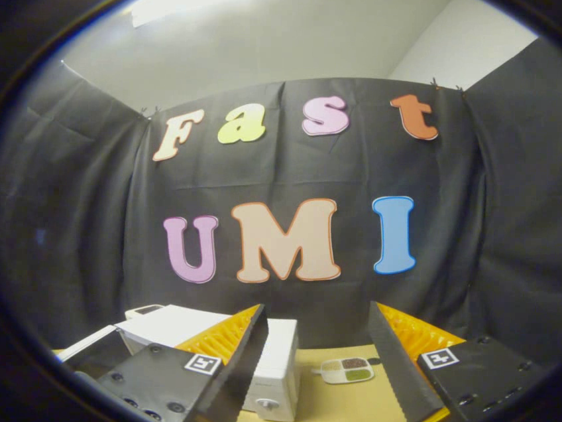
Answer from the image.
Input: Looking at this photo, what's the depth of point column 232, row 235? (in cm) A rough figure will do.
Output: Looking through the camera, point column 232, row 235 is about 76cm away.
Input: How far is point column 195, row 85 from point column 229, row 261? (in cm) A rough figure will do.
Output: distance from point column 195, row 85 to point column 229, row 261 is roughly 215cm
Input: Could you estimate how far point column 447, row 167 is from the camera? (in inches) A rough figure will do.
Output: The camera sees point column 447, row 167 at a depth of 24in.
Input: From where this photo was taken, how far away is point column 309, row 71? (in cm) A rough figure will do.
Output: Point column 309, row 71 appears at a camera distance of 180cm.
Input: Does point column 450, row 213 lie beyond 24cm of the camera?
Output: Yes
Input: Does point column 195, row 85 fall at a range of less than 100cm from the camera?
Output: No
